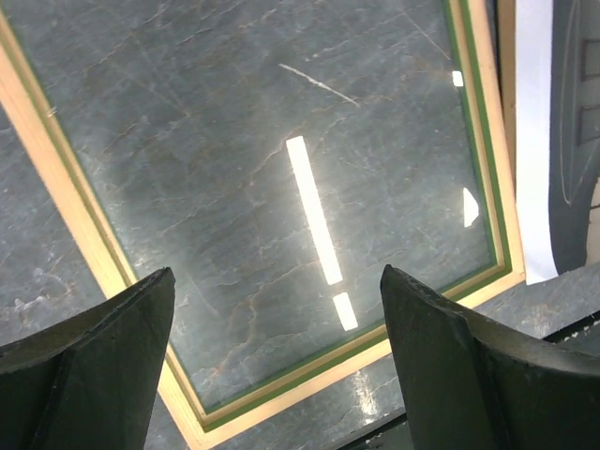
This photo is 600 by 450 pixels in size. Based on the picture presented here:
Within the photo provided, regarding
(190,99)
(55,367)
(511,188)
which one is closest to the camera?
(55,367)

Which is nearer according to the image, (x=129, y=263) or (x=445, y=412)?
(x=445, y=412)

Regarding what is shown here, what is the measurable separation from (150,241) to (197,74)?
0.394 ft

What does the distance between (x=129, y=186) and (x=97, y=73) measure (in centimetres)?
7.4

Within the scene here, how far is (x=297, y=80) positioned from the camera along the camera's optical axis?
11.64 inches

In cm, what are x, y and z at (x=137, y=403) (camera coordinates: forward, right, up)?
(10.7, -4.4, -4.8)

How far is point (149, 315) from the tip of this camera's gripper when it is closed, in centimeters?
4.9

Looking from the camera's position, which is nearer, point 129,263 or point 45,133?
point 45,133

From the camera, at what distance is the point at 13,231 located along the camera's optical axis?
0.254 metres

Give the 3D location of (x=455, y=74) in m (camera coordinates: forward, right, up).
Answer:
(0.338, 0.127, 0.124)

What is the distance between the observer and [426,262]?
14.57 inches

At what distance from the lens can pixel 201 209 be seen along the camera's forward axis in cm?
29.2

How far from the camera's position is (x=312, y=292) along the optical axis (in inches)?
13.29

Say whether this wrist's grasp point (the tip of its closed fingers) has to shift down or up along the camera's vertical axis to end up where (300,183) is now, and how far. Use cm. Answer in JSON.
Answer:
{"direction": "up", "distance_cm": 5.1}

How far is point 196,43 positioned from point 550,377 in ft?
0.899

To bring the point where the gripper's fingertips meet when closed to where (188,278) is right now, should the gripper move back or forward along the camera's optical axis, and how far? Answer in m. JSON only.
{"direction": "forward", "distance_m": 0.151}

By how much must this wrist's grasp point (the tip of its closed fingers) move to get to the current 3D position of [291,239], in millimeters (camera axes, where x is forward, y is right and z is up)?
(172, 1, 8)

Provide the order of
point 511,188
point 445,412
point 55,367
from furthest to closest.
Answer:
1. point 511,188
2. point 445,412
3. point 55,367

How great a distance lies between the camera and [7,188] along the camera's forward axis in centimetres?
24.8

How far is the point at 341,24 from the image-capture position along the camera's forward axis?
0.298m

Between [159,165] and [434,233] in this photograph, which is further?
[434,233]

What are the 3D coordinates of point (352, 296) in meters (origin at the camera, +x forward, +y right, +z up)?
(0.351, 0.044, -0.062)

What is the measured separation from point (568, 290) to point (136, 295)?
472 mm

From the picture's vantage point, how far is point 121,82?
0.257 meters

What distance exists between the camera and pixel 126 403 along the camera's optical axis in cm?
9.9

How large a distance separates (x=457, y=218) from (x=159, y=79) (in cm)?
27.3

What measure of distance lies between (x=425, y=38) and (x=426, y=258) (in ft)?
0.600
